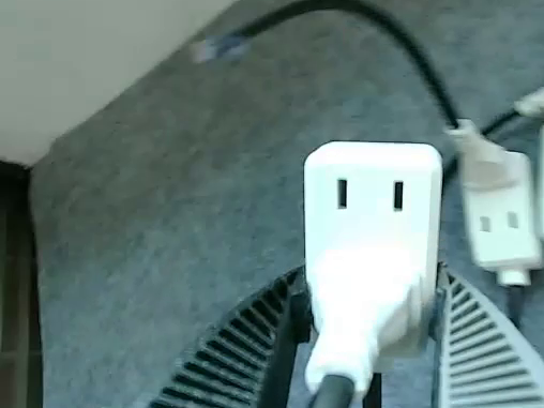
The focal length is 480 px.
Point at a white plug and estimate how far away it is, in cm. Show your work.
Position in the image: (372, 193)
Edge pixels: (306, 268), (436, 268)
Size in the image = 436 - 306 = 130 px
Real size ≈ 3.2 cm
Distance = focal length × real size / size in the image = 480 × 3.2 / 130 = 11.8 cm
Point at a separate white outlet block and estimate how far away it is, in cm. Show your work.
Position in the image: (500, 217)
Edge pixels: (466, 224), (534, 215)
Size in the image = √((534 - 466)² + (224 - 215)²) = 69 px
Real size ≈ 2.9 cm
Distance = focal length × real size / size in the image = 480 × 2.9 / 69 = 20.2 cm
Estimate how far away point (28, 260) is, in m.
0.448
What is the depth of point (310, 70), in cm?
30.1
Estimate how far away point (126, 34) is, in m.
0.365
